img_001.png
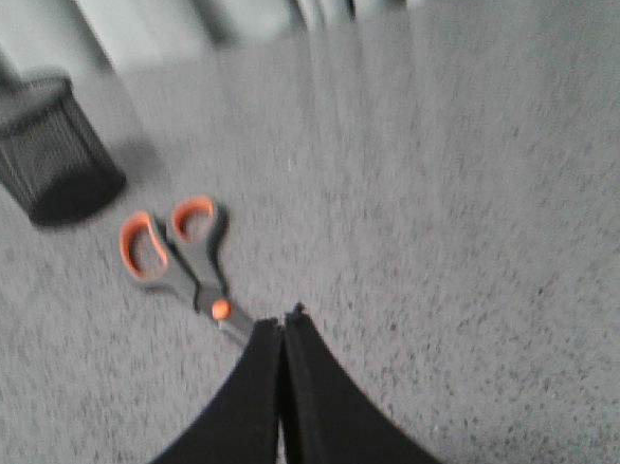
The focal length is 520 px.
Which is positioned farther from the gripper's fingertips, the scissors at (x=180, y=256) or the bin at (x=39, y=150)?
the bin
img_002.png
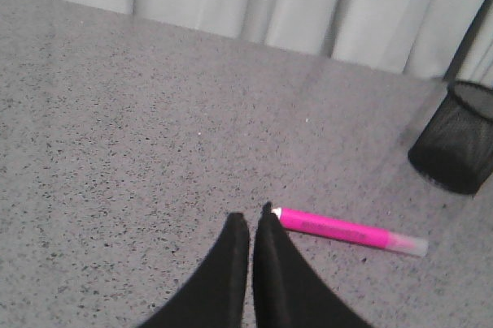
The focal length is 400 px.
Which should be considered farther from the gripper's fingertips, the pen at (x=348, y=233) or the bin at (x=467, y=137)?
the bin
